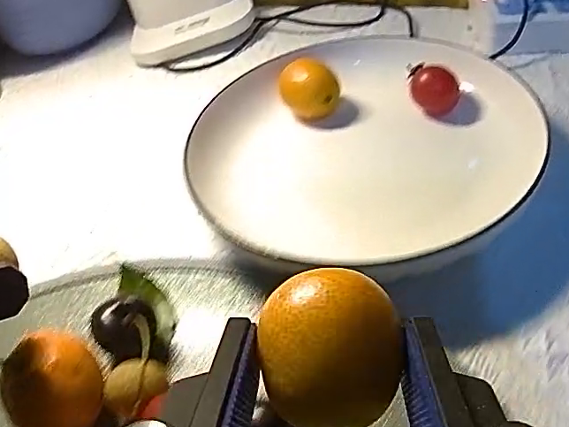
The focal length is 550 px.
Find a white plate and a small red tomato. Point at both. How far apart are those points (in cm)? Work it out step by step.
White plate: pixel (382, 187), depth ~ 25.3 cm
Small red tomato: pixel (436, 91), depth ~ 27.3 cm
Offset across the image ~ 5.8 cm
Depth offset = 27.3 - 25.3 = 2.0 cm
Straight-line distance = sqrt(offset across the image**2 + depth offset**2) = sqrt(5.8**2 + 2.0**2) = 6.1 cm
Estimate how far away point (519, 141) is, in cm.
24.4
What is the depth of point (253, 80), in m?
0.297
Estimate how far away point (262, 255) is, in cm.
20.0
